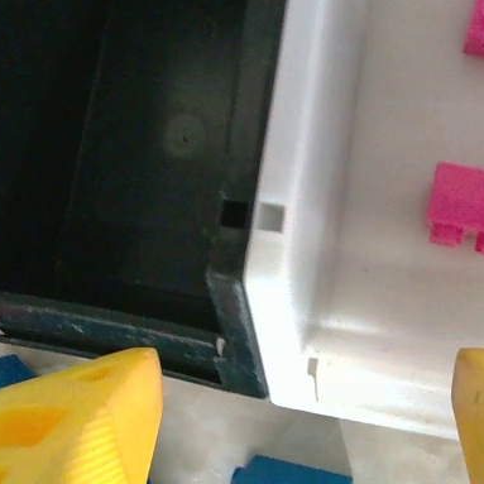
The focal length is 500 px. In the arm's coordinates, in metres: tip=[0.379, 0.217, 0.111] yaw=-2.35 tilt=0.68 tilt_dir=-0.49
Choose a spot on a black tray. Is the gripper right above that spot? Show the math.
Black tray: pixel (114, 91)
Spot straight below the gripper: (352, 340)
Offset right in the image ≈ -0.108 m
Offset up in the image ≈ 0.102 m
Image right, in the arm's axes = (cos(yaw), sin(yaw)) = (cos(-2.35), sin(-2.35)) = (-0.703, -0.711)
Image up, in the arm's axes = (-sin(yaw), cos(yaw)) = (0.711, -0.703)
Move = offset right × image right + offset up × image up = -0.108 × (-0.703, -0.711) + 0.102 × (0.711, -0.703) = (0.148, 0.005) m
Goal = tip + move = (0.379, 0.217) + (0.148, 0.005) = (0.527, 0.222) m
Distance to move = √(0.148² + 0.005²) = 0.148 m
Lined up (within 0.02 m)? 0.148 ≥ 0.02, so no
